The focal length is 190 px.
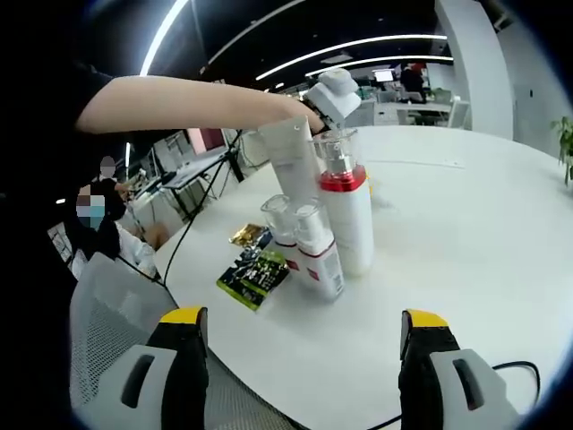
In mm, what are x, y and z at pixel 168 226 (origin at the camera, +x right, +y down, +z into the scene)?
(-1188, 29, 1442)

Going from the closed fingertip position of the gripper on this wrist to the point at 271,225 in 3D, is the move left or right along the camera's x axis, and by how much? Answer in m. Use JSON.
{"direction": "left", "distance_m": 0.036}

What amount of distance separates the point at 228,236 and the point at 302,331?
0.907 feet

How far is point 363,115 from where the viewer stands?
5.224 ft

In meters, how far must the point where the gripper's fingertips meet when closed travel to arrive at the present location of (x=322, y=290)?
0.06

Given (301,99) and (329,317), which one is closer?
(329,317)

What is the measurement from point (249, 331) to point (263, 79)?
5.42 m

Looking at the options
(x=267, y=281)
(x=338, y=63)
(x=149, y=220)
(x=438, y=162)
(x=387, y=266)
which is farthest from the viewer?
(x=338, y=63)

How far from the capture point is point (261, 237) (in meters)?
0.34

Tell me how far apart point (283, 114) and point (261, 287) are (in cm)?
23.2

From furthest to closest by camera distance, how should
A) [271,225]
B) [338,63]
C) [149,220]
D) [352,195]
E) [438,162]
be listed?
[338,63], [149,220], [438,162], [271,225], [352,195]

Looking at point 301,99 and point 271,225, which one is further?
point 301,99

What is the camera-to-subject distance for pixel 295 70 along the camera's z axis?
12.478 ft

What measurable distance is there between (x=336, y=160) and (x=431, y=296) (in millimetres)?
178

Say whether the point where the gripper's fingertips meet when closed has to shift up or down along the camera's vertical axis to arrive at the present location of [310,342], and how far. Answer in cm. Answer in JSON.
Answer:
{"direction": "down", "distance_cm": 6.9}

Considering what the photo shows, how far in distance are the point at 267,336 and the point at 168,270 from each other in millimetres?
320

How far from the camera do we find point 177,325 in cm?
7.2

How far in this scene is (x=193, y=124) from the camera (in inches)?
7.39

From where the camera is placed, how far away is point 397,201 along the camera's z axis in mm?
316

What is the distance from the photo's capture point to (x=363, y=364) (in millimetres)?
133

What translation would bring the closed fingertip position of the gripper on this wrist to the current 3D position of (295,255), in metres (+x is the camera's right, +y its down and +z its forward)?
(-0.013, -0.023, 0.054)

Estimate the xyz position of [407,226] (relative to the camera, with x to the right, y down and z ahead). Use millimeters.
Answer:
(171, 5, 259)

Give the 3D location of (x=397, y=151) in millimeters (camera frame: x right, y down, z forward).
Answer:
(323, -230, 518)

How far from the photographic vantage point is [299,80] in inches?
157.89

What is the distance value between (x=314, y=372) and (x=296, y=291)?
0.11 m

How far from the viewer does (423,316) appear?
79 millimetres

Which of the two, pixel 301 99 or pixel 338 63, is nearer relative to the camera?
pixel 301 99
